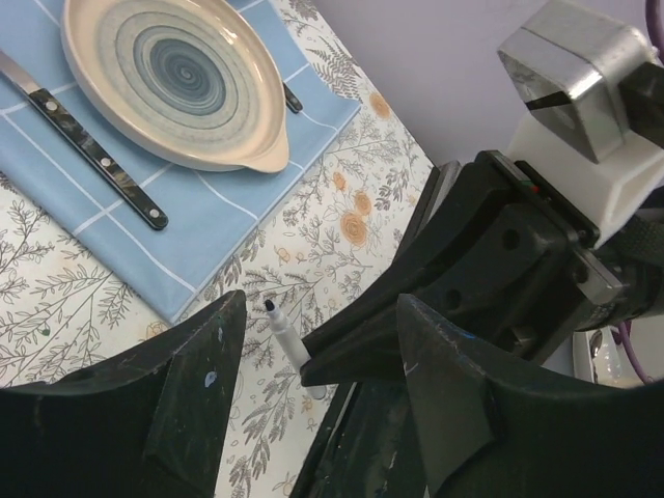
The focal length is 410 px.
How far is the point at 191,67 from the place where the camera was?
34.8 cm

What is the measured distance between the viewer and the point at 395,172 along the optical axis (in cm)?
53.9

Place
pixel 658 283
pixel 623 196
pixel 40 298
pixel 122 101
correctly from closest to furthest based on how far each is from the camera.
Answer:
pixel 623 196, pixel 658 283, pixel 40 298, pixel 122 101

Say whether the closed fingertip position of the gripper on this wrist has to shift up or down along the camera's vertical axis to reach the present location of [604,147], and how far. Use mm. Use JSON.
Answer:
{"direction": "up", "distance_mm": 52}

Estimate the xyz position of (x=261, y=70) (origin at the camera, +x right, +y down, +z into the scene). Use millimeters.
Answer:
(-61, -180, 399)

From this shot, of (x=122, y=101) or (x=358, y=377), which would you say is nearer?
(x=358, y=377)

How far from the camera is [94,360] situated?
0.25 meters

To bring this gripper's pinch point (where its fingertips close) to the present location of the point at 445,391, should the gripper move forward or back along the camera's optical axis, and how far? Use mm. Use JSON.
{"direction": "back", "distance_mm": 60}

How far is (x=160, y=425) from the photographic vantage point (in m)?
0.07

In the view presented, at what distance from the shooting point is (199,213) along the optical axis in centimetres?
31.9

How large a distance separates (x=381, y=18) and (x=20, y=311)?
53.9cm

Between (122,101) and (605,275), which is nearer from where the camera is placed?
(605,275)

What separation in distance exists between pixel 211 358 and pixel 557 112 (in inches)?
5.16

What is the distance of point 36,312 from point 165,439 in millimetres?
209

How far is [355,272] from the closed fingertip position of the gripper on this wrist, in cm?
28.0

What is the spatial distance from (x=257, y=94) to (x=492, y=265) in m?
0.32

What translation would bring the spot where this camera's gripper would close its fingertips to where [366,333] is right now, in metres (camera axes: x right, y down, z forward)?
(0.020, 0.017, 0.029)

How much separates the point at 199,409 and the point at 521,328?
0.430ft

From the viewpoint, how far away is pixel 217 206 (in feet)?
1.08

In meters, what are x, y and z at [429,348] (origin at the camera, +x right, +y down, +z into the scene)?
(0.027, 0.024, 0.104)

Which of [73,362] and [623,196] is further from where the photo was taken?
[73,362]

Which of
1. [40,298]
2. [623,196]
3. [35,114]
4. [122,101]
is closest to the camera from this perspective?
[623,196]

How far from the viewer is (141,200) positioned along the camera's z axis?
0.936 ft

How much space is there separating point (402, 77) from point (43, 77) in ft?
1.52

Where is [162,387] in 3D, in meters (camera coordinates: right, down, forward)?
(-0.030, 0.025, 0.074)

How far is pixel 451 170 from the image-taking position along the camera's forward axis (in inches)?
25.34

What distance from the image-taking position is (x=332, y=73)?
51.2 centimetres
